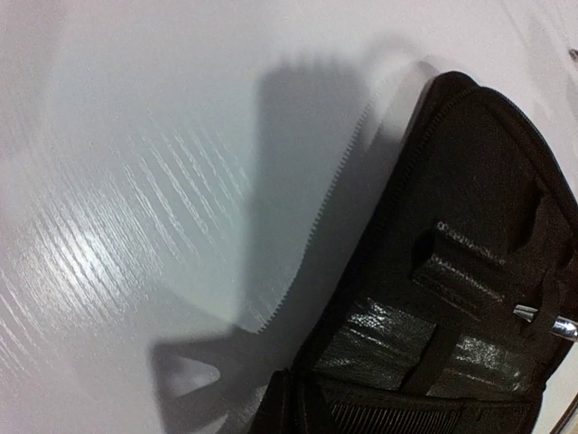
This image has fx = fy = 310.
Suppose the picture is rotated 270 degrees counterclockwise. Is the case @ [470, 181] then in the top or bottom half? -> bottom
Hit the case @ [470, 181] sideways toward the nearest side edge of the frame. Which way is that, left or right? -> right
